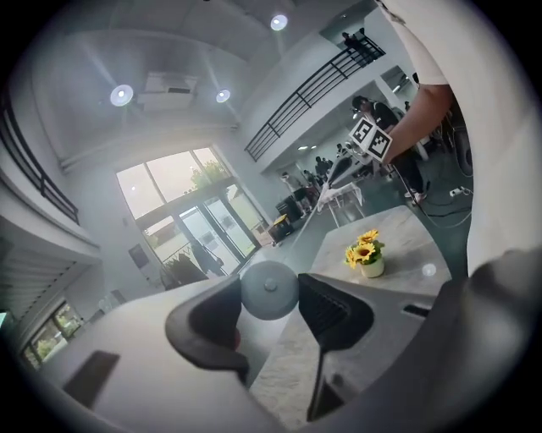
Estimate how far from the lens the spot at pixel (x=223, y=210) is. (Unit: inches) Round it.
165
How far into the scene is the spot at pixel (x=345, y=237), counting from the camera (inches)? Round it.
32
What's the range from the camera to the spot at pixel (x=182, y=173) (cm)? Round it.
361
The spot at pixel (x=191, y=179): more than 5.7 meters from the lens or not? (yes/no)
no
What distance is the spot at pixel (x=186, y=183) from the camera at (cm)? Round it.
360
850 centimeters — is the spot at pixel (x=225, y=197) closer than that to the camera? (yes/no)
yes
